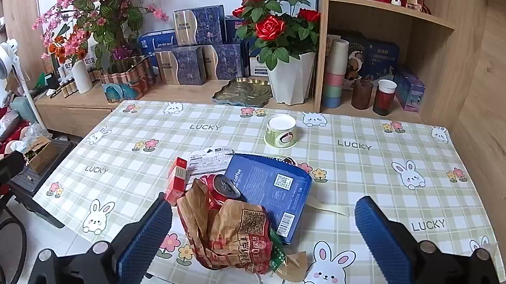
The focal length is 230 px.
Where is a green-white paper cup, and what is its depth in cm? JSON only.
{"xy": [281, 130], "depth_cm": 53.3}
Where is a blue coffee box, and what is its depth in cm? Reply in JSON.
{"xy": [270, 191], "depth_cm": 36.9}
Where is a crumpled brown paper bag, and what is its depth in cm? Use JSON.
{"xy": [234, 228], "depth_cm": 29.3}
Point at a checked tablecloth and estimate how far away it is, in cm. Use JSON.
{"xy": [375, 173], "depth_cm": 47.9}
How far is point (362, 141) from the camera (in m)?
0.574
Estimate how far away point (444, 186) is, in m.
0.423
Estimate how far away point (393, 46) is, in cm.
78.0
